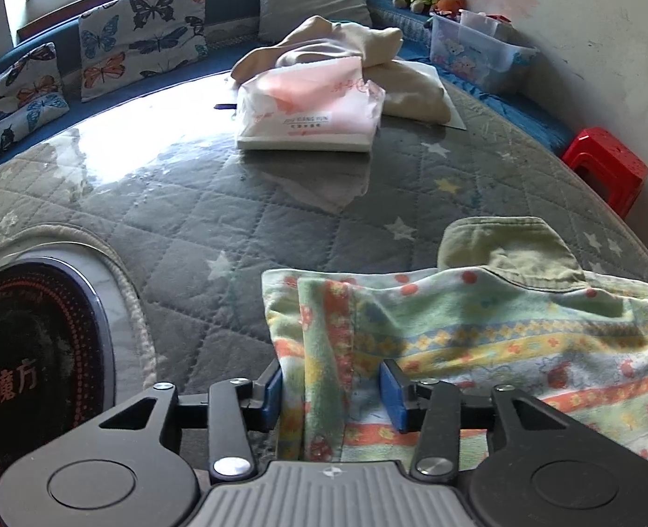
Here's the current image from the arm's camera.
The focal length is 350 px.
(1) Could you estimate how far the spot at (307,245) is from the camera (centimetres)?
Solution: Roughly 23.3 cm.
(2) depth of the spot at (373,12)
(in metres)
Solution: Approximately 1.544 m.
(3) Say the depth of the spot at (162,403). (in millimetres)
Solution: I'd estimate 80 mm.
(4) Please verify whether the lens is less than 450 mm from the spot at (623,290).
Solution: Yes.
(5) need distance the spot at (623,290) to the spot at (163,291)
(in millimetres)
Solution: That's roughly 363 mm.
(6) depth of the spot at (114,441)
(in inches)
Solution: I'd say 2.3 in.
